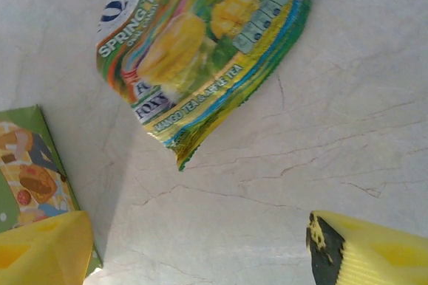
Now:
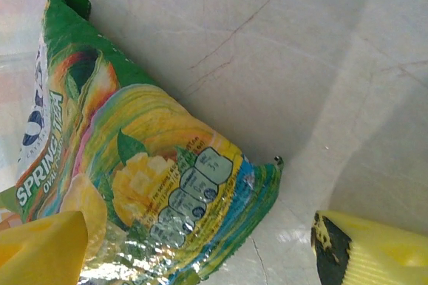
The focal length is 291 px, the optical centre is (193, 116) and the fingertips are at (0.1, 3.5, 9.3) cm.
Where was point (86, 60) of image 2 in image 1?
out of view
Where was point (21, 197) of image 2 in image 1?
[104, 52]
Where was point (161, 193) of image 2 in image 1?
[246, 13]
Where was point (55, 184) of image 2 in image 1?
[142, 36]
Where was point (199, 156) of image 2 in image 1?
out of view
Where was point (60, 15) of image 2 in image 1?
out of view
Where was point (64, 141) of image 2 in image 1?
[161, 3]
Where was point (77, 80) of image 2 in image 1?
out of view
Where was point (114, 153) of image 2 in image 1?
out of view
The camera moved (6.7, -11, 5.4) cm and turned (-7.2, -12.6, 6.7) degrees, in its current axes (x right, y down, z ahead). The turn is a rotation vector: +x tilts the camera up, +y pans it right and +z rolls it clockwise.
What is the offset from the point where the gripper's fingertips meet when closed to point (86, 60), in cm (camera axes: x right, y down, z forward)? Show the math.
In image 1: out of view, so can't triangulate
Depth by eye ≈ 11.9 cm
Right of the camera = (x - centre x) · depth / focal length = (86 - 193) · 11.9 / 291 = -4.4 cm
Down from the camera = (y - centre y) · depth / focal length = (60 - 116) · 11.9 / 291 = -2.3 cm
From the fingertips = (right, down, depth) - fingertips = (-4.4, -2.3, 11.9) - (0.1, 3.5, 9.3) = (-4.5, -5.8, 2.6) cm
Between the fingers? no
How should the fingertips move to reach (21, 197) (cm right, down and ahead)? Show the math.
In image 1: (104, 52)
Lens distortion: small
With the camera's turn undone = (104, 52) rotated by (7.2, 12.6, -6.7) degrees = (160, 23)
Disparity in y = 23 - 197 = -174 px
Pixels from centre = 23 - 116 = -93 px
Depth = (focal length · move down - pixels from centre · move ahead) / disparity = (291 · (-11) - (-93) · 5.4) / (-174) = (-3201 - (-502.2)) / (-174) = -2698.8 / (-174) = 15.5 cm
Right of the camera = (x - centre x) · depth / focal length = (21 - 193) · 15.5 / 291 = -9.2 cm
Down from the camera = (y - centre y) · depth / focal length = (197 - 116) · 15.5 / 291 = 4.3 cm
From the fingertips = (right, down, depth) - fingertips = (-9.2, 4.3, 15.5) - (0.1, 3.5, 9.3) = (-9.3, 0.8, 6.2) cm
Between the fingers? no
